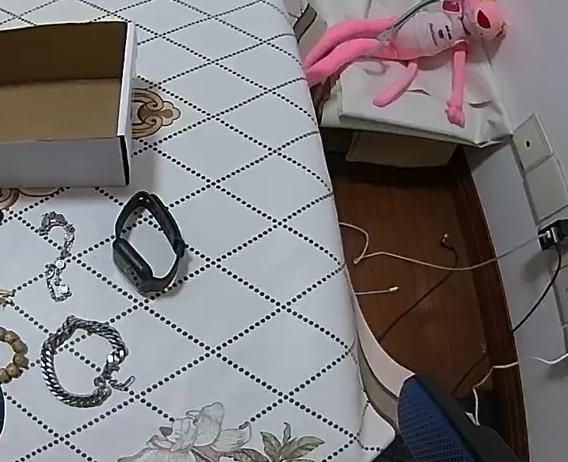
I want to know how far the point at 459,287 is from the camera. Use cm.
Answer: roughly 92.3cm
Can you tell how far the point at 43,361 is from the camera in cm?
Answer: roughly 29.5cm
depth of the point at 459,314
Use cm.
Answer: roughly 90.1cm
Compared with the point at 531,411, is the point at 48,93 farther from the camera? True or false?
Answer: false
Tell me the distance from the viewpoint to the point at 379,243. Use cm.
Answer: roughly 91.3cm
what depth is the point at 188,135 at
Use cm.
Answer: roughly 39.8cm
